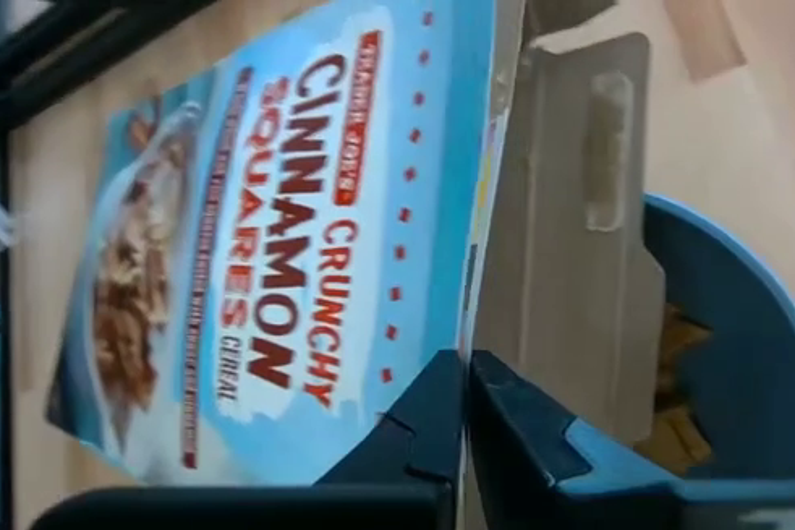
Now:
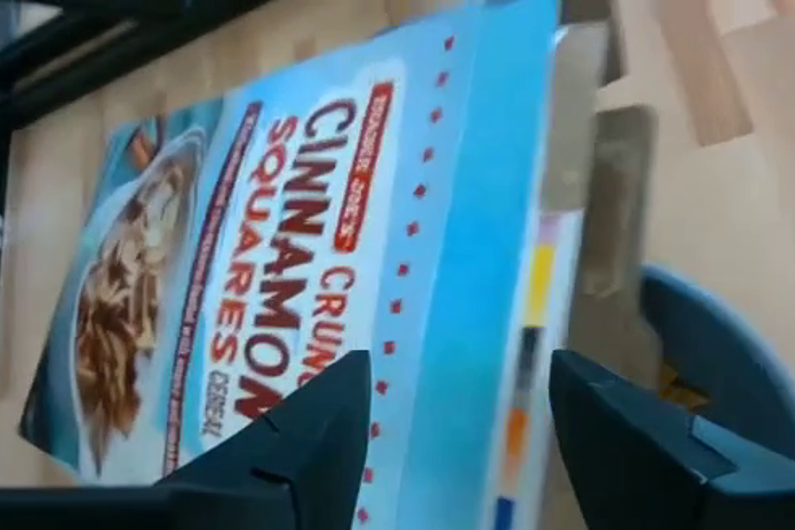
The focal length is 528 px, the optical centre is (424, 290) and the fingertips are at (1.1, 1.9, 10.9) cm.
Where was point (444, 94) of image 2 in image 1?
[431, 36]
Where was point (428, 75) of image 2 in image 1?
[414, 18]
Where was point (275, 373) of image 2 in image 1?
[285, 331]
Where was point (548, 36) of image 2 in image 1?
out of view
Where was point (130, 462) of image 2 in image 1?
[150, 435]
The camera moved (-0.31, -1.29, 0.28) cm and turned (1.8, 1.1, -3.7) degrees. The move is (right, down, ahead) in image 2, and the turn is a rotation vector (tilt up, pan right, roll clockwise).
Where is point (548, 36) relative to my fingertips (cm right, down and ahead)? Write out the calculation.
In image 1: out of view, so can't triangulate
Depth ≈ 12.5 cm
Right of the camera = (x − centre x) × depth / focal length = (548 − 424) × 12.5 / 528 = 2.9 cm
Down from the camera = (y − centre y) × depth / focal length = (36 − 290) × 12.5 / 528 = -6.0 cm
From the fingertips = (right, down, depth) − fingertips = (2.9, -6.0, 12.5) − (1.1, 1.9, 10.9) = (1.8, -7.9, 1.6) cm
If I closed now, would that point be between the fingertips? no
